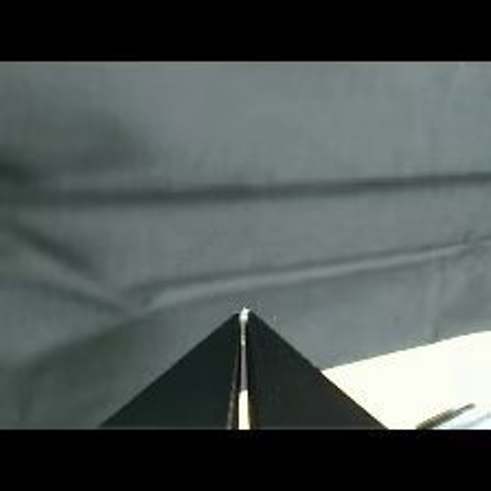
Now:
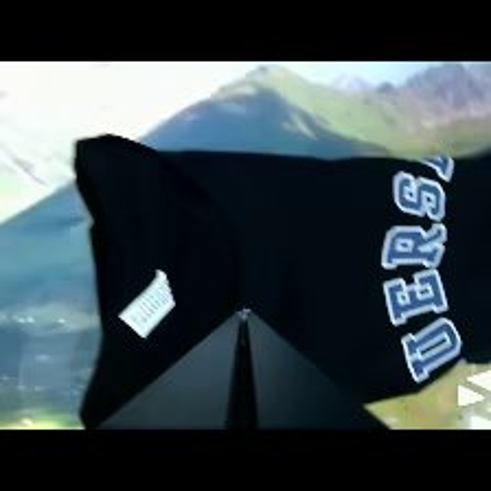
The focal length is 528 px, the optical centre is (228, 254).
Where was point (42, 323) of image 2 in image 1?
out of view
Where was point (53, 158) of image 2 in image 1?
out of view
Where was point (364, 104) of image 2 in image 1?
out of view
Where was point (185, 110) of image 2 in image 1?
out of view
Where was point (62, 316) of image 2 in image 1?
out of view
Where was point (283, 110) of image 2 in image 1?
out of view
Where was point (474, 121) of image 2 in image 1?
out of view
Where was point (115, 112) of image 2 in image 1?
out of view
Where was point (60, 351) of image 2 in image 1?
out of view
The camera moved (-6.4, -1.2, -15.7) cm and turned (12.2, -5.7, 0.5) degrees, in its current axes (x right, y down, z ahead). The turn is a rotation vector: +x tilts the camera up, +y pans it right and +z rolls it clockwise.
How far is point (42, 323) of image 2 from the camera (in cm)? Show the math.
In image 1: out of view, so can't triangulate
Estimated depth ≈ 30.8 cm
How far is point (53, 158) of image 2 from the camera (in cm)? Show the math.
In image 1: out of view, so can't triangulate
Estimated depth ≈ 30.0 cm
